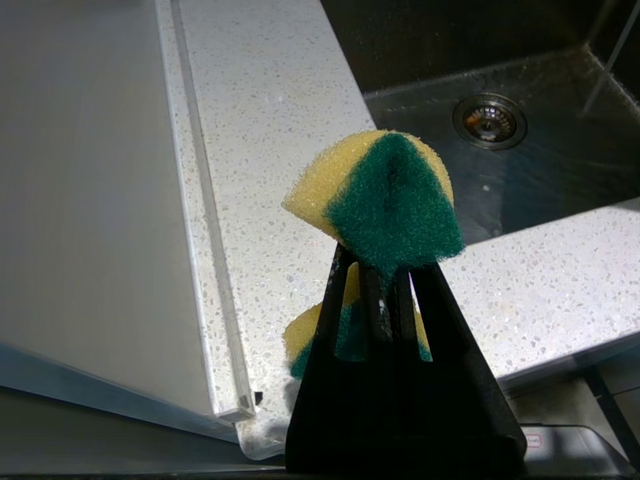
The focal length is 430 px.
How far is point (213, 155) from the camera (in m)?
0.389
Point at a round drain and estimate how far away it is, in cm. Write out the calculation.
Location: (490, 124)
Edges: (453, 121), (525, 121)
Apparent span = 525 - 453 = 72 px
Physical span ≈ 11.7 cm
Depth = focal length * physical span / apparent span = 430 * 11.7 / 72 = 69.9 cm
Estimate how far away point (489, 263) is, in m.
0.326
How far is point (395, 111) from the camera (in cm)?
70.7
